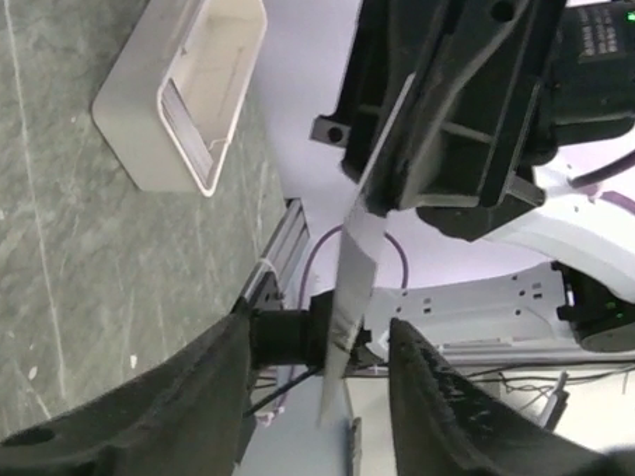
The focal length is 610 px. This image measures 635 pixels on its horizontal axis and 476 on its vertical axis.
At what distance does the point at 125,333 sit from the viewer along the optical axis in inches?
18.09

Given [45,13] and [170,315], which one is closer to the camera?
[45,13]

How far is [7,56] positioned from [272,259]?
45.0 centimetres

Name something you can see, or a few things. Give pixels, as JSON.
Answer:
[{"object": "card", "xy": [352, 273]}]

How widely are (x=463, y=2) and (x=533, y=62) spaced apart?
0.046 metres

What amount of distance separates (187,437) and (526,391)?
0.966 m

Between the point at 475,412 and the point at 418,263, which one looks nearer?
the point at 475,412

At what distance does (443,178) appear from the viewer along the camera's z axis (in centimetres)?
21.2

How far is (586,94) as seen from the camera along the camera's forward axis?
0.938 feet

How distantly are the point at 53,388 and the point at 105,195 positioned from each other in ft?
0.476

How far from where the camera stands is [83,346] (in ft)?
1.349

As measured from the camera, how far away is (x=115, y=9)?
1.595ft

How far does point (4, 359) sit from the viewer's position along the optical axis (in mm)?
345

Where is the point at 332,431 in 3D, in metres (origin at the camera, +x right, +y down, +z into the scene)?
(0.026, 0.319, 0.983)

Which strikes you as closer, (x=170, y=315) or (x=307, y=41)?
(x=170, y=315)

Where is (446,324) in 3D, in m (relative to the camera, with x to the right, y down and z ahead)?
(0.122, 0.082, 0.565)

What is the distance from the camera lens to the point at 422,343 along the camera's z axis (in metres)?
0.120

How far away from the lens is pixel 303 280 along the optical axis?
892 mm
